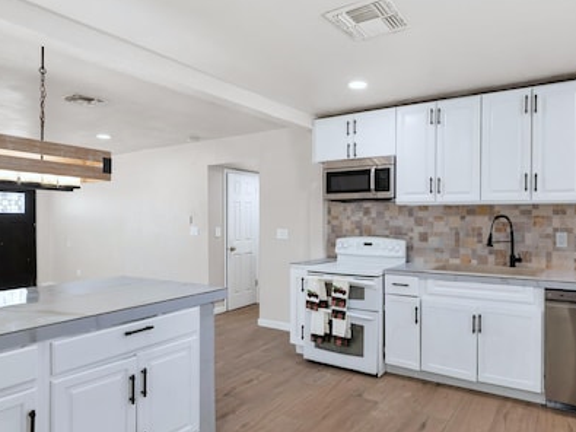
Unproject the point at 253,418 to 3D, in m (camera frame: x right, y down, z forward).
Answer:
(-0.22, 1.37, 2.78)

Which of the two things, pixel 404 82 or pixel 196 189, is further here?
pixel 196 189

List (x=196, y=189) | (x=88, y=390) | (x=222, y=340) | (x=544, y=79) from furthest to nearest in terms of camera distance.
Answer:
(x=196, y=189) → (x=222, y=340) → (x=544, y=79) → (x=88, y=390)

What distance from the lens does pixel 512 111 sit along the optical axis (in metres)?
3.03

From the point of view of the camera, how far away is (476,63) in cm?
278

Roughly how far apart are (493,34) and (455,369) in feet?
7.78

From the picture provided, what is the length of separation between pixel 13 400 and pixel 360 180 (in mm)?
2962

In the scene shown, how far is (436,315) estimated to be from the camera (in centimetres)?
309

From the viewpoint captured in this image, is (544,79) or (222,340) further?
(222,340)

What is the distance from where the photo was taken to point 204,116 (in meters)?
4.45

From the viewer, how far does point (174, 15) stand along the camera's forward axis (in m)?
2.36

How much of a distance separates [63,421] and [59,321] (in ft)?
1.37

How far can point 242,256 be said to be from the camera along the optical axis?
6.34m

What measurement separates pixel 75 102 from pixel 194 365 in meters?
2.92

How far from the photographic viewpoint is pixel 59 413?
70.8 inches

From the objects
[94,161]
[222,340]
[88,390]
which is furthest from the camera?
[222,340]

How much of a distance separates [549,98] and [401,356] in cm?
233

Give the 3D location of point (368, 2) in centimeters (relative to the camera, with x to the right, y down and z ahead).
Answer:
(42, -108, 208)

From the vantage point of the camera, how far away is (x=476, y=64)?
9.20 feet

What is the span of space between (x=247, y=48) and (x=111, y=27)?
0.77m

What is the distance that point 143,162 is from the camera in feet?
22.2

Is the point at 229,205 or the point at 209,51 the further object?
the point at 229,205

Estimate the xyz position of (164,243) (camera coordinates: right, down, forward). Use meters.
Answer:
(-1.81, 0.42, 6.41)
